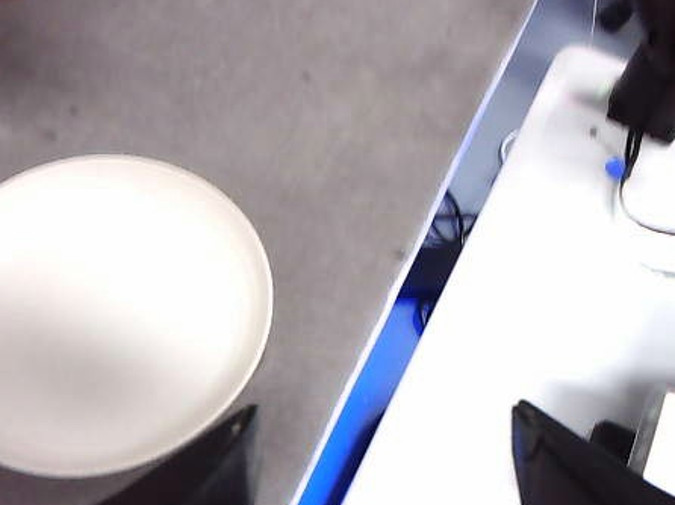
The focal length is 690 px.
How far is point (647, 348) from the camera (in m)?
0.460
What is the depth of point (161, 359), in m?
0.412
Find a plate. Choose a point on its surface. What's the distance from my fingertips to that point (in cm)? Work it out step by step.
Where the fingertips would meet: at (386, 425), depth ≈ 13.3 cm
Plate: at (91, 312), depth ≈ 41.8 cm
Ahead = object depth − fingertip depth = 41.8 − 13.3 = 28.5 cm
Right of the fingertips ≈ -17.9 cm
Down from the fingertips ≈ -1.1 cm
Distance = √(ahead² + right² + down²) = √(28.5² + (-17.9)² + (-1.1)²) = 33.7 cm
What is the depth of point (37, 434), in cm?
38.1
